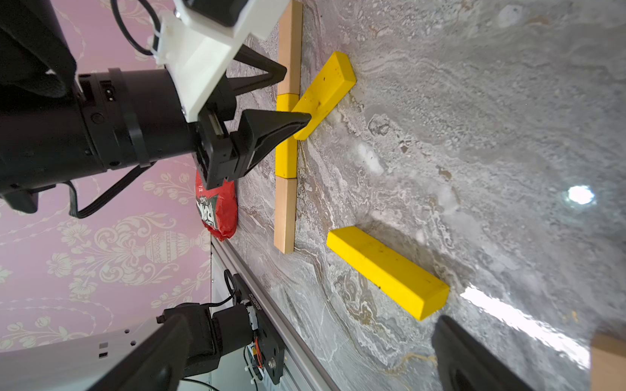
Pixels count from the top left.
Is the distance from the camera to pixel <311, 102> smaller than the distance from the camera to pixel <169, 109>?
No
What distance separates pixel <97, 85> from the camera?
14.2 centimeters.
is pixel <55, 281> further away than 40 centimeters from cam
Yes
Check whether the distance from the camera to pixel <69, 142> is below 30 centimeters.
Yes
